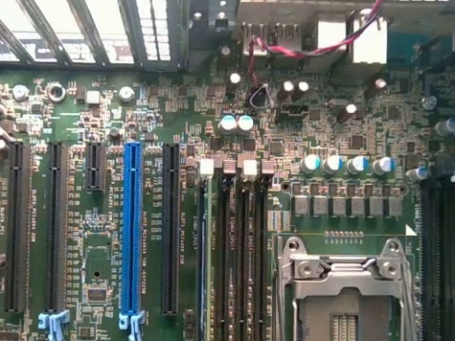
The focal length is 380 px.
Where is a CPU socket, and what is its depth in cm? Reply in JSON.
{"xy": [345, 326], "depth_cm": 20.5}
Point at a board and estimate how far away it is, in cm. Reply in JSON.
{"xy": [97, 279], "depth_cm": 20.5}
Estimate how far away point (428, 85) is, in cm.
21.4
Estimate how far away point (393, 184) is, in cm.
21.1
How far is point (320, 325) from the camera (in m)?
0.204
